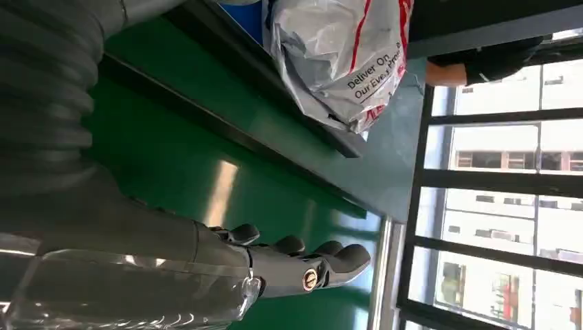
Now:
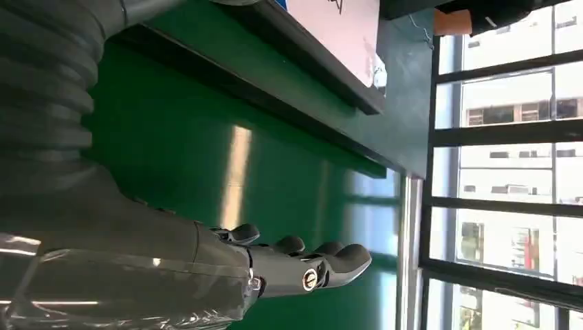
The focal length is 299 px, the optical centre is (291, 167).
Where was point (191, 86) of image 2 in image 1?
[162, 116]
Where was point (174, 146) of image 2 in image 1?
[134, 178]
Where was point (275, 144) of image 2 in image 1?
[248, 180]
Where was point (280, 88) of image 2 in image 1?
[255, 127]
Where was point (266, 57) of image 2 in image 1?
[243, 95]
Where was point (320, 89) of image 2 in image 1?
[299, 129]
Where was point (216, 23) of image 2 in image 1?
[191, 59]
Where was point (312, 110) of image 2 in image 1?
[288, 151]
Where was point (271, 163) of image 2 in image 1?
[242, 199]
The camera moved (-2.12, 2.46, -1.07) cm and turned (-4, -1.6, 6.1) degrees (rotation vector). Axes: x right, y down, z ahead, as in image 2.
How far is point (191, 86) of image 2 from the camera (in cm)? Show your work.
In image 1: (162, 116)
Lens distortion: small
Without the rotation = (162, 116) rotated by (4, 1.6, -6.1) degrees = (164, 109)
Parallax in x = 164 - 191 = -27 px
Pixels from centre = 164 - 291 = -127 px
Depth = (focal length * move right - pixels from centre * move ahead) / parallax = (299 * (-2.12) - (-127) * (-1.07)) / (-27) = (-633.88 - 135.89) / (-27) = -769.77 / (-27) = 28.5 cm
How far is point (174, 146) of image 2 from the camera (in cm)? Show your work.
In image 1: (134, 178)
Lens distortion: small
Without the rotation = (134, 178) rotated by (4, 1.6, -6.1) degrees = (146, 173)
Parallax in x = 146 - 174 = -28 px
Pixels from centre = 146 - 291 = -145 px
Depth = (focal length * move right - pixels from centre * move ahead) / parallax = (299 * (-2.12) - (-145) * (-1.07)) / (-28) = (-633.88 - 155.15) / (-28) = -789.03 / (-28) = 28.2 cm
